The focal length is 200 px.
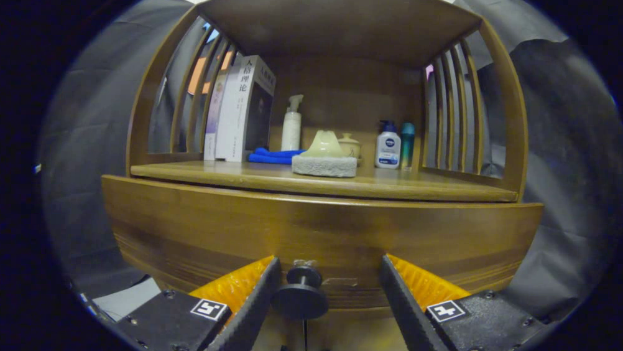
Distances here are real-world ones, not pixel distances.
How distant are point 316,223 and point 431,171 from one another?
394 mm

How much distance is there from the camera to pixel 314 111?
0.509 meters

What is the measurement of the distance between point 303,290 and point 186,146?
0.377m

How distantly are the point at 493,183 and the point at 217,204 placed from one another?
0.355 m

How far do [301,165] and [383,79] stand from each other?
455mm

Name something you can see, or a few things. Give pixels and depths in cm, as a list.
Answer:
- white spray bottle (291,124): 46.7 cm
- grey tissue box (324,163): 20.3 cm
- wooden bench (429,188): 16.3 cm
- dark round knob (301,294): 10.4 cm
- blue cloth (272,156): 37.9 cm
- white lotion bottle (388,149): 46.6 cm

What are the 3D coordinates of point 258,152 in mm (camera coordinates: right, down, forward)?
(-106, -52, 387)

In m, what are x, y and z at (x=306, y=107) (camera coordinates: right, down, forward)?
(-0.018, -0.207, 0.510)

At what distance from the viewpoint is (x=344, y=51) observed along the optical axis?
449 mm

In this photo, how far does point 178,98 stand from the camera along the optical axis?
0.278m

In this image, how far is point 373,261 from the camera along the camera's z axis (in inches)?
5.60

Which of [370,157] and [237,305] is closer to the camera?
[237,305]

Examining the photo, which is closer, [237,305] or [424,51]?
[237,305]

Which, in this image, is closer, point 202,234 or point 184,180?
point 202,234

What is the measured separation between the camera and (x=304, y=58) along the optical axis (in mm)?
492

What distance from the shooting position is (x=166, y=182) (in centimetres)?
17.3

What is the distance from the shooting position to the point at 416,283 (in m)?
0.092

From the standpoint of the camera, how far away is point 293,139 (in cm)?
46.8
